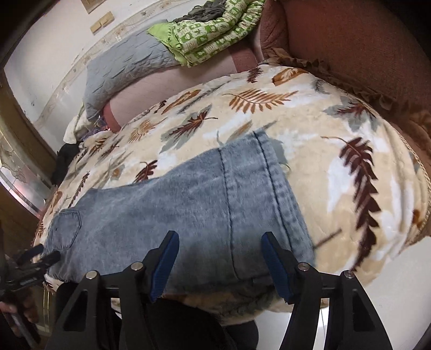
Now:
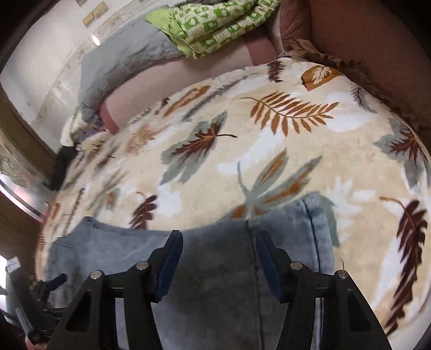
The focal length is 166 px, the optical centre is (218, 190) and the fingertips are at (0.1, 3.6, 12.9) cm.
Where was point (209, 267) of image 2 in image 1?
[193, 179]
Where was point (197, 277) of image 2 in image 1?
[184, 189]
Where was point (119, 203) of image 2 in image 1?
[123, 173]
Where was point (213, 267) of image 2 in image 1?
[195, 178]
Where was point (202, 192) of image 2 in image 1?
[191, 150]
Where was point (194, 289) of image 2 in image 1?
[181, 196]
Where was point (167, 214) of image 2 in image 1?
[164, 168]
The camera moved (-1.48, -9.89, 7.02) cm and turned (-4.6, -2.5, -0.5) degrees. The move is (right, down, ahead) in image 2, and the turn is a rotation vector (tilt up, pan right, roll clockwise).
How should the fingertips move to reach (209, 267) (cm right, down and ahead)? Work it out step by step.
Match in image 1: (193, 179)
Lens distortion: small
With the camera's turn undone = (193, 179) rotated by (4.6, 2.5, 0.5) degrees = (200, 165)
Shift in y = 165 - 267 = -102 px
Pixels from centre = 165 - 190 = -25 px
Depth = (focal length * move down - pixels from centre * move ahead) / shift = (166 * (-9.89) - (-25) * 7.02) / (-102) = (-1641.74 - (-175.5)) / (-102) = -1466.24 / (-102) = 14.4 cm
Right of the camera: about -0.8 cm
Down from the camera: about 7.3 cm
Offset = (right, down, depth) - fingertips = (-0.8, 7.3, 14.4) - (0.1, 3.6, 12.9) = (-0.9, 3.7, 1.5) cm
Between the fingers? no
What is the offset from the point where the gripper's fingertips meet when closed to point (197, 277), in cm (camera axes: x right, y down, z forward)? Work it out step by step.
Match in image 1: (184, 189)
Lens distortion: too large to triangulate
Depth by eye: about 13.9 cm
Right of the camera: about -2.0 cm
Down from the camera: about 8.3 cm
Offset = (right, down, depth) - fingertips = (-2.0, 8.3, 13.9) - (0.1, 3.6, 12.9) = (-2.1, 4.7, 1.0) cm
Between the fingers? no
